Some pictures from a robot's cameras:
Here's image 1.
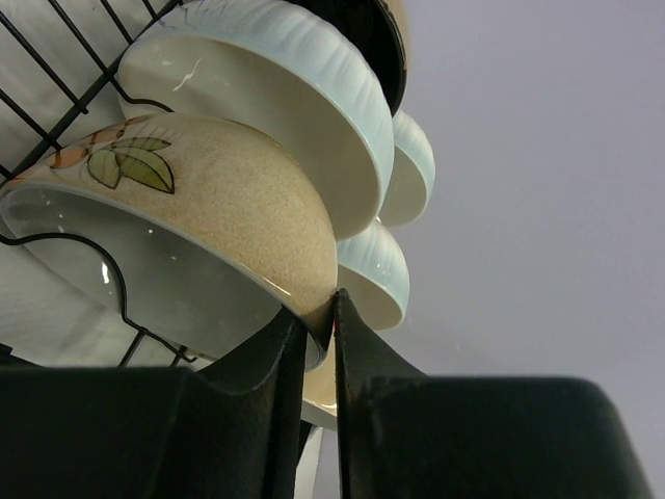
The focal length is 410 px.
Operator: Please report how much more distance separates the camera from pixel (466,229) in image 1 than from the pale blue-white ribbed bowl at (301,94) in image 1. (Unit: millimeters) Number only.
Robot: 370
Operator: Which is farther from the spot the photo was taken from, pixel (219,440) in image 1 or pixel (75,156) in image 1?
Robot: pixel (75,156) in image 1
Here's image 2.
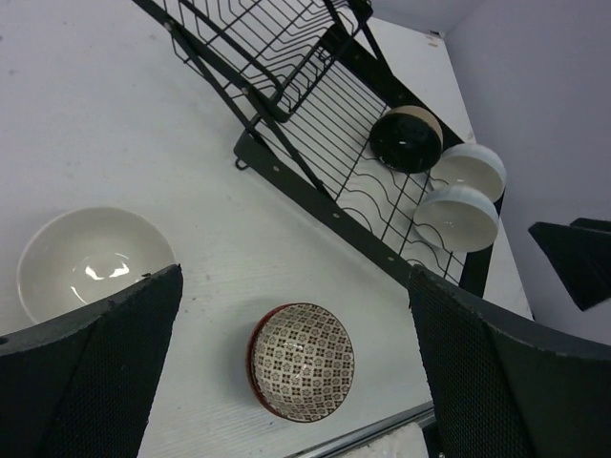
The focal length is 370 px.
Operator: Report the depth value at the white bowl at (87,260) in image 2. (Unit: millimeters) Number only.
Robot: 358
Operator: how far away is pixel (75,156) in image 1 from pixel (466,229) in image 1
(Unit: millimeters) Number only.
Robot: 451
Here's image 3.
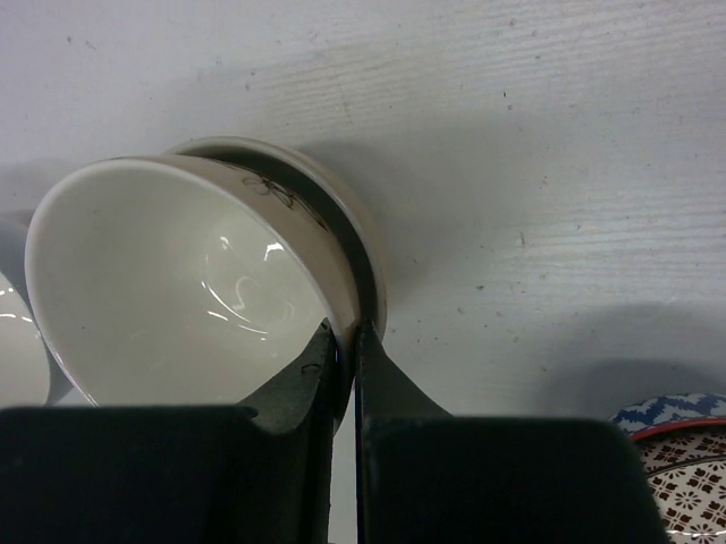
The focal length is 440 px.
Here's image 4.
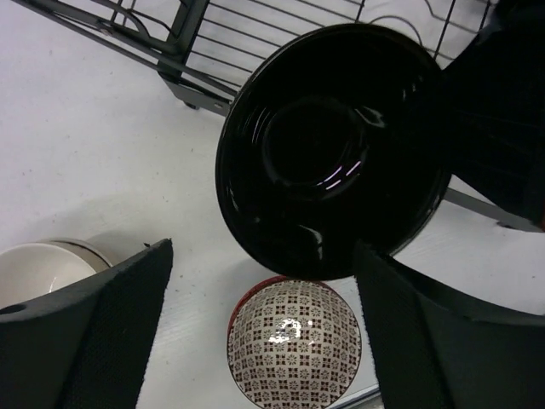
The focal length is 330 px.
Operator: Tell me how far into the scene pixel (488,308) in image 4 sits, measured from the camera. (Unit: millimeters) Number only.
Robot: 74
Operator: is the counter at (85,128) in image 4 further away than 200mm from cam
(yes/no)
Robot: Yes.
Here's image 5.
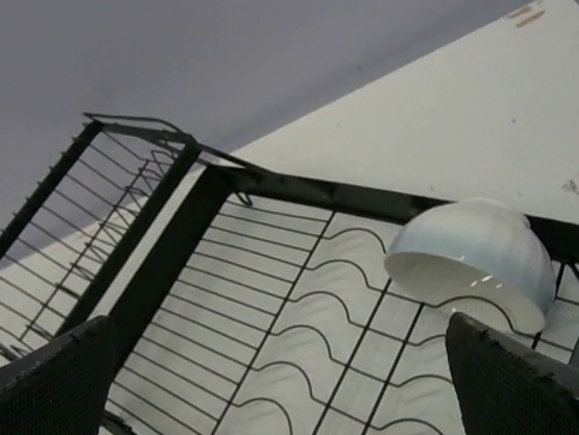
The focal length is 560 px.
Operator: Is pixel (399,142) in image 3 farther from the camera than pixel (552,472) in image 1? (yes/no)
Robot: Yes.
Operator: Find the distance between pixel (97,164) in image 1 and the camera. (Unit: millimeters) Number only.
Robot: 103
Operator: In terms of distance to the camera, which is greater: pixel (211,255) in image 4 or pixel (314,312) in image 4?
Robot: pixel (211,255) in image 4
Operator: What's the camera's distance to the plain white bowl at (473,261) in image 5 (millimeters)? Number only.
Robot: 338
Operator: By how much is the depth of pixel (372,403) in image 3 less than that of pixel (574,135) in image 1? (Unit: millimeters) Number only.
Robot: 372
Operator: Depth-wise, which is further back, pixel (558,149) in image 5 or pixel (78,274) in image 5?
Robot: pixel (78,274) in image 5
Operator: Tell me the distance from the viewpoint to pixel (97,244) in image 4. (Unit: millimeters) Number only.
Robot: 346
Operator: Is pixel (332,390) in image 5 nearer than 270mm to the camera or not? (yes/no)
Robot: No.
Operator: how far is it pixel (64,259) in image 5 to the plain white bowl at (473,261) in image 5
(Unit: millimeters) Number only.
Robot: 602
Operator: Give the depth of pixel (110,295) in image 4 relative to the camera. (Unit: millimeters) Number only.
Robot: 93
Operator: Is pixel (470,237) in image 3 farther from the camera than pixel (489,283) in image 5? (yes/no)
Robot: No.
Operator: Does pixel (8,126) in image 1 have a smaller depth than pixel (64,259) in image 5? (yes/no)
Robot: Yes.
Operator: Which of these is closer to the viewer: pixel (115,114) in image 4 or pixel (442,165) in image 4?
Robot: pixel (442,165) in image 4
